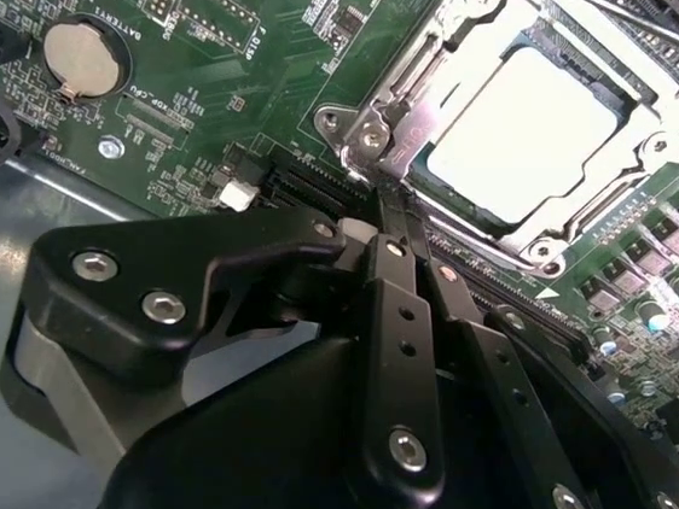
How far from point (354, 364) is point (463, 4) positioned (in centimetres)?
9.3

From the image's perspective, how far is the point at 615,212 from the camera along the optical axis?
15.4cm

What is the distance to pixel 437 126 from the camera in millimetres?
134

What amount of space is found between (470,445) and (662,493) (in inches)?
1.32

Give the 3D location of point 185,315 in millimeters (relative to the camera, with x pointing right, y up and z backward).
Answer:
(-23, -9, -72)

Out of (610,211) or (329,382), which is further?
(610,211)

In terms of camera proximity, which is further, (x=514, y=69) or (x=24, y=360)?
(x=514, y=69)

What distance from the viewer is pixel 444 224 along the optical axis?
0.158 meters

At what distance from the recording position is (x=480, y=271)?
17.1cm

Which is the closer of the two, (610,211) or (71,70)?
(71,70)

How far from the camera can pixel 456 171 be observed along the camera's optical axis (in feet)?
0.462

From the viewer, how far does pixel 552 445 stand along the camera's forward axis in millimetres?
75

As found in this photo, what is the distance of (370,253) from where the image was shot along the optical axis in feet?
0.379

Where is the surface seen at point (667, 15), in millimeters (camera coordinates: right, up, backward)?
(85, 62, -118)

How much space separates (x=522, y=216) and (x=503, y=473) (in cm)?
9.7

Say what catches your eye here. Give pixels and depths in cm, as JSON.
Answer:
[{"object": "screw post", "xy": [370, 139], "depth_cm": 14.0}, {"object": "thin locking lever", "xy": [624, 13], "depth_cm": 11.8}, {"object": "cpu cover", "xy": [485, 5], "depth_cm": 11.6}, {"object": "coin battery", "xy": [81, 57], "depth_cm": 13.0}]

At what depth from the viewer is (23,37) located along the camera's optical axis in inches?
5.21

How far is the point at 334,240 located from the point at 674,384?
0.593 feet
